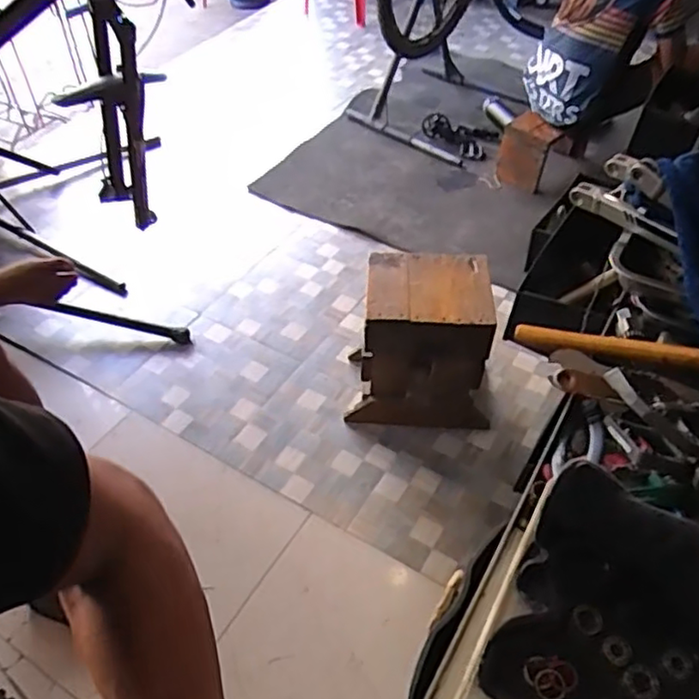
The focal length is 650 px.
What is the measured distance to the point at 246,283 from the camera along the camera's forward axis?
7.042 ft

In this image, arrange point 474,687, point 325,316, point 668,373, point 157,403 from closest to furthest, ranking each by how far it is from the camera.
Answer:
point 474,687 → point 668,373 → point 157,403 → point 325,316

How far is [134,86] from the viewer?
1.611m

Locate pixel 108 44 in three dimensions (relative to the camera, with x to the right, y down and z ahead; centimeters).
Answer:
(-55.9, -70.9, 151.7)

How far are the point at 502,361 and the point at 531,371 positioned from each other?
9.2 cm

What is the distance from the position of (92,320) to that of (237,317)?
0.435 m

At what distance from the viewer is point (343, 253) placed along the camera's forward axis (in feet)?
7.403

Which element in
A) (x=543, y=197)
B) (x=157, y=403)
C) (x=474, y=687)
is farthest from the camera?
(x=543, y=197)

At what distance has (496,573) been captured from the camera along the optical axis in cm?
60.4

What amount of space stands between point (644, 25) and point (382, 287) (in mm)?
1380

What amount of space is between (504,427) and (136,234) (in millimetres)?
1576

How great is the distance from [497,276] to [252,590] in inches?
51.40

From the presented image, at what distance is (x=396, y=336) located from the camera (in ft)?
5.100

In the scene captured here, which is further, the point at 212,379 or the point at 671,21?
the point at 671,21

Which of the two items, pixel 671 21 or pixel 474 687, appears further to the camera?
pixel 671 21

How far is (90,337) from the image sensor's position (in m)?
2.010

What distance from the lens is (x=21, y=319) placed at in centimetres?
198.4

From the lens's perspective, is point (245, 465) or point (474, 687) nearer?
point (474, 687)

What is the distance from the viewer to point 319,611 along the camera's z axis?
4.686 ft

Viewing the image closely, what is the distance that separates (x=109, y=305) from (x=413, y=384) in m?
1.116

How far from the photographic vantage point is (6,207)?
2.350 meters

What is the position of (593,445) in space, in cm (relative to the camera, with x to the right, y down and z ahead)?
(26.1, 10.2, 69.8)

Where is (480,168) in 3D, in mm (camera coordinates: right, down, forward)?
(524, -723, 2614)
